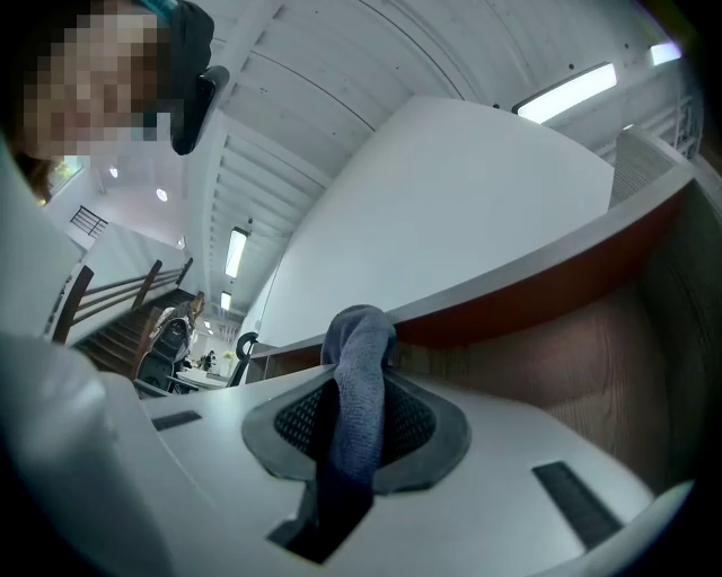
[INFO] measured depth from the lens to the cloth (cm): 8.5
